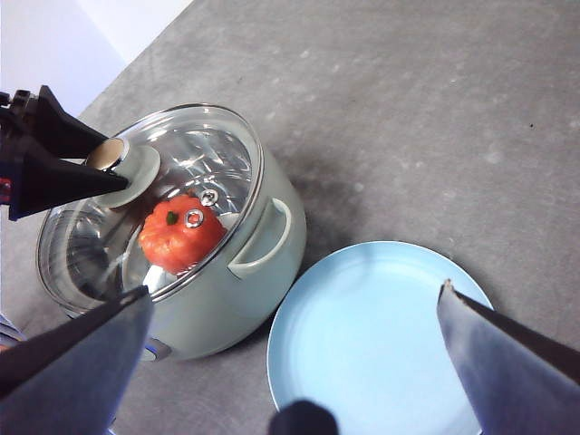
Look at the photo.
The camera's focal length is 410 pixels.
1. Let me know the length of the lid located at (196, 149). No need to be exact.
about 9 in
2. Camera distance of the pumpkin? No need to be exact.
about 16 in
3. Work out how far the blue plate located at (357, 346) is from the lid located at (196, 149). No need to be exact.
about 11 in
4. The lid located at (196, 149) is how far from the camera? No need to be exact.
about 18 in
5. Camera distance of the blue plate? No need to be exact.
about 15 in
